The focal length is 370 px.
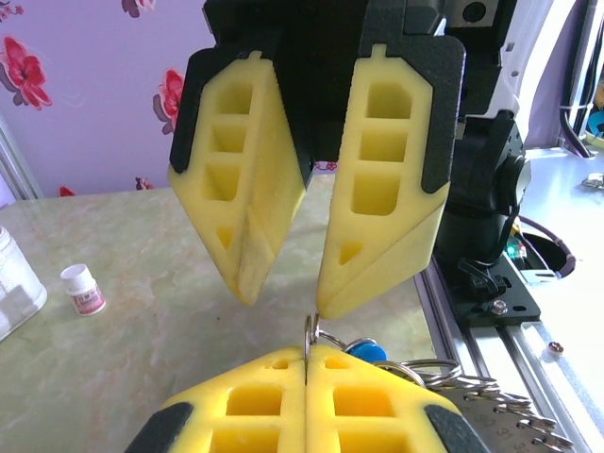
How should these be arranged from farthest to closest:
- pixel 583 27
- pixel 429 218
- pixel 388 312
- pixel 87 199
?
pixel 87 199 → pixel 583 27 → pixel 388 312 → pixel 429 218

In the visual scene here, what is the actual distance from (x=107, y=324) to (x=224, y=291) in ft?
0.402

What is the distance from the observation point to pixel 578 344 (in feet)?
0.953

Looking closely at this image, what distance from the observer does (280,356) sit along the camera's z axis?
0.083 metres

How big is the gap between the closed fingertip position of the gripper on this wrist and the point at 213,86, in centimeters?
7.4

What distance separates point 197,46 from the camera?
60.8cm

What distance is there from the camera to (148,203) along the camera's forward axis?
63.4 centimetres

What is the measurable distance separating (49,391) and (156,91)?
19.99 inches

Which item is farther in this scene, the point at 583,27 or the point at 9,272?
the point at 583,27

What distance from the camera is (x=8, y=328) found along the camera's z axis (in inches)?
14.86

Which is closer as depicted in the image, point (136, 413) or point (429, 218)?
point (429, 218)

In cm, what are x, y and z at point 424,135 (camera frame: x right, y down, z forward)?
(2.9, -2.1, 8.7)

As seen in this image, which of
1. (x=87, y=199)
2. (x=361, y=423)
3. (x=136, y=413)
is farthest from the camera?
(x=87, y=199)

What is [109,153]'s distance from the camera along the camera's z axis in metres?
0.715

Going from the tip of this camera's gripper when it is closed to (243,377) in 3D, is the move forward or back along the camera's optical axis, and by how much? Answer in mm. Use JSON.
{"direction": "back", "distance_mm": 22}

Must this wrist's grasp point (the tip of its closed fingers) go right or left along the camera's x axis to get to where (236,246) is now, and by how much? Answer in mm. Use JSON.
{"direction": "left", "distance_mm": 17}

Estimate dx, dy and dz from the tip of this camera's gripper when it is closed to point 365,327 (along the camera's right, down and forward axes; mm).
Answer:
(57, 62, 240)

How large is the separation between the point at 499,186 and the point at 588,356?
14.6 cm

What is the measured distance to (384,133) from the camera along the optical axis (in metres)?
0.089

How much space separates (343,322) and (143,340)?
0.626 ft

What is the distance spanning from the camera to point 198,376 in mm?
310

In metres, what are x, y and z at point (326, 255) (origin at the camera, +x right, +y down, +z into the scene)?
(0.006, 0.007, 0.087)

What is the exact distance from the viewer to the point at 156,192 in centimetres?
66.7

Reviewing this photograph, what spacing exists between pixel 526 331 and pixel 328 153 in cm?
26.3

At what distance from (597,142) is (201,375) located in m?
0.693

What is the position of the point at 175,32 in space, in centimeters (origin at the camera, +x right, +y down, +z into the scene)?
(-20.7, -31.6, 59.9)
